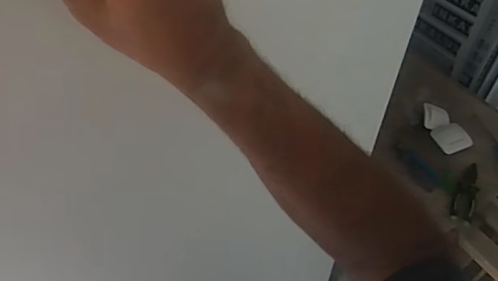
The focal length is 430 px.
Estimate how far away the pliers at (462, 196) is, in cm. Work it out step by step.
Opposite edges: (473, 163), (459, 220)
Real span across the line of sight ≈ 13.5 cm
Span in the image = √((473 - 459)² + (220 - 163)²) = 59 px
Distance from the camera = focal length · real span / span in the image = 430 · 13.5 / 59 = 98.4 cm
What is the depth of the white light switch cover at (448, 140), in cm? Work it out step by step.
Opposite edges: (441, 125), (460, 151)
Real span across the line of sight ≈ 8.2 cm
Span in the image = √((460 - 441)² + (151 - 125)²) = 32 px
Distance from the camera = focal length · real span / span in the image = 430 · 8.2 / 32 = 110.2 cm
